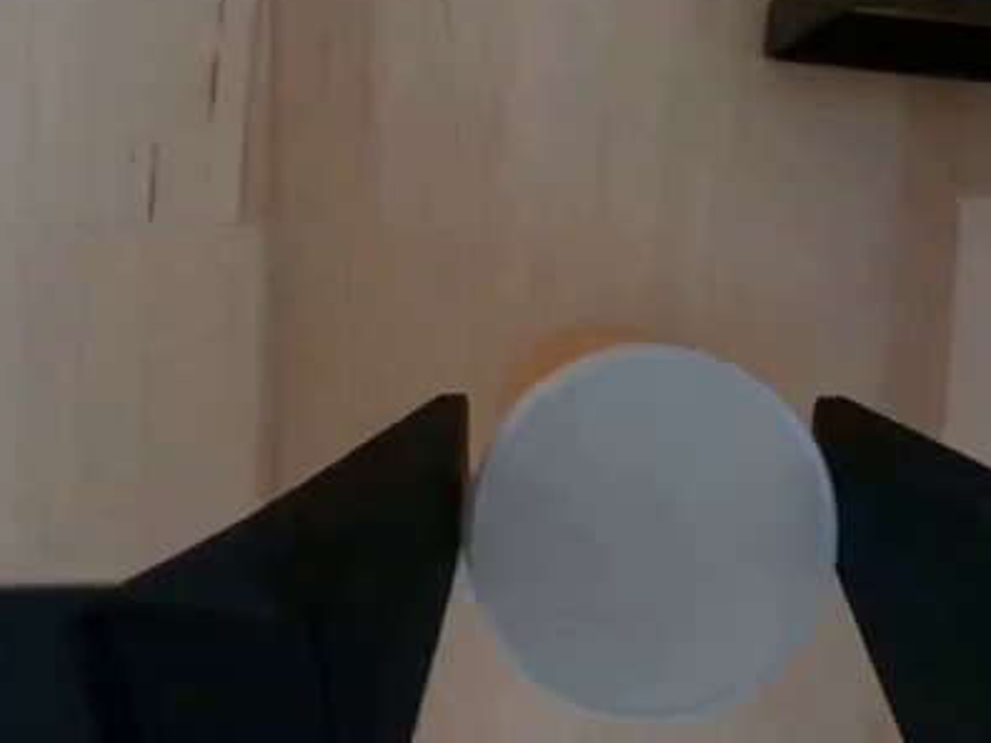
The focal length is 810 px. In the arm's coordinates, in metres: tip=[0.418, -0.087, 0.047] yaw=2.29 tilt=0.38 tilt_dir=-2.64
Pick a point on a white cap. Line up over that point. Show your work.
White cap: at (649, 531)
Where the gripper would land: (655, 441)
Gap right in the picture: about -0.004 m
Gap up in the picture: about -0.009 m
Picture right, in the arm's axes = (cos(yaw), sin(yaw)) = (cos(2.29), sin(2.29)) = (-0.659, 0.752)
Picture up, in the arm's axes = (-sin(yaw), cos(yaw)) = (-0.752, -0.659)
Move = gap right * picture right + gap up * picture up = -0.004 * (-0.659, 0.752) + (-0.009) * (-0.752, -0.659) = (0.009, 0.003) m
New position = tip + move = (0.418, -0.087) + (0.009, 0.003) = (0.427, -0.084) m
Distance to move = sqrt(0.009^2 + 0.003^2) = 0.009 m
Lined up to begin with (within 0.02 m)? 0.009 < 0.02, so yes
